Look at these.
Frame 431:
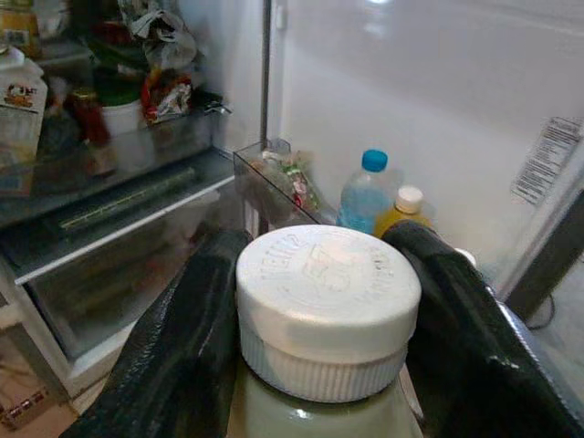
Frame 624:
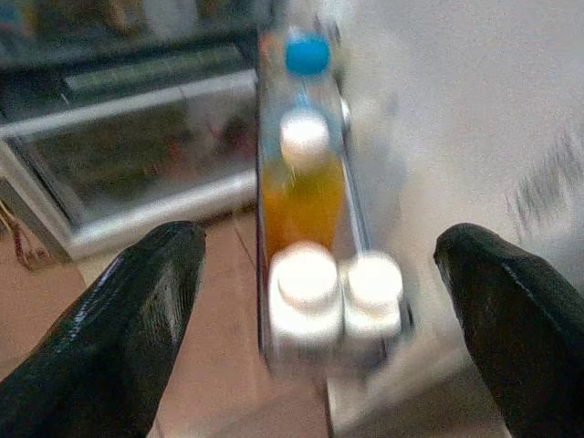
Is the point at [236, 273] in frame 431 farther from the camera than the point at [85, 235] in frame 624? No
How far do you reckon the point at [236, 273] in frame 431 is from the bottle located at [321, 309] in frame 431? 19 millimetres
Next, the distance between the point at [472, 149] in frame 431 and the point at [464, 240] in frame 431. 117 millimetres
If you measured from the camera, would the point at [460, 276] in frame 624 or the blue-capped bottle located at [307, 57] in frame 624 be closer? The point at [460, 276] in frame 624
